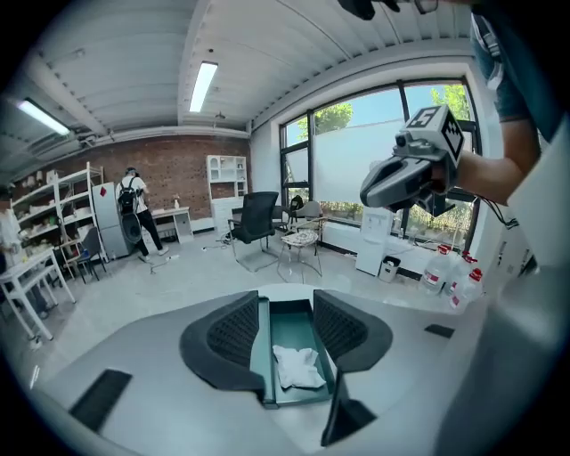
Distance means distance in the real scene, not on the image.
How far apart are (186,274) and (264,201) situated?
1466 mm

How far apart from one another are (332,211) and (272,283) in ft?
5.937

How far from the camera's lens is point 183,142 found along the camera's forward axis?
98.73 inches

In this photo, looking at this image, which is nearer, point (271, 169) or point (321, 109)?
point (321, 109)

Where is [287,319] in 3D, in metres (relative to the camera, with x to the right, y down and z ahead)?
(0.003, 0.254, 0.329)

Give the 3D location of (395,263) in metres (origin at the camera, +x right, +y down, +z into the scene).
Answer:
(1.400, 0.456, 1.412)

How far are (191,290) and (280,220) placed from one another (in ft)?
6.686

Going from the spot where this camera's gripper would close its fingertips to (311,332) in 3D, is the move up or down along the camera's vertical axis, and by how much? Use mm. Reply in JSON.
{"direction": "down", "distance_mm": 210}

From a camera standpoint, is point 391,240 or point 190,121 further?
point 190,121

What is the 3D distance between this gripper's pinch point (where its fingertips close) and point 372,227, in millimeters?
1636

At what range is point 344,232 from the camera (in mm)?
2020

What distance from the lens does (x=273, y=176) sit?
3242 mm

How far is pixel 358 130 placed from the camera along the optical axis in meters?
1.782

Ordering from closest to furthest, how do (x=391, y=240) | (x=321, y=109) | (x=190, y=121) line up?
(x=391, y=240), (x=321, y=109), (x=190, y=121)

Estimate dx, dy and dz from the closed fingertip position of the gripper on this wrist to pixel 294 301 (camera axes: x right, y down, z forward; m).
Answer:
(0.014, 0.147, 0.227)

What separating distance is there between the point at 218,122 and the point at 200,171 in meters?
1.423

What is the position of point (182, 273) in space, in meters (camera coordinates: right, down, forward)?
(-1.446, 0.646, 1.547)

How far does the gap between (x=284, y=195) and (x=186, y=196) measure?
2.526m

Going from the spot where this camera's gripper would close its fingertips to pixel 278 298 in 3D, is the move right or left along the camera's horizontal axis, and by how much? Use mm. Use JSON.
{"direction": "left", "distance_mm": 34}

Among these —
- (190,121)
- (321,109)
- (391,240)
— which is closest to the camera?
(391,240)

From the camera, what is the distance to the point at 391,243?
1.510 metres

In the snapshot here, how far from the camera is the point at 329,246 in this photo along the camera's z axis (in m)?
2.277

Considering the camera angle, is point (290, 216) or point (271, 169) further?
point (271, 169)

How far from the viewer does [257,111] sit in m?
2.652

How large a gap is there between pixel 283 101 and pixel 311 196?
212.1 centimetres

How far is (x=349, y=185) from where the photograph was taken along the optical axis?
7.134ft

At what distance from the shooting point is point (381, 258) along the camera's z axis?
1380mm
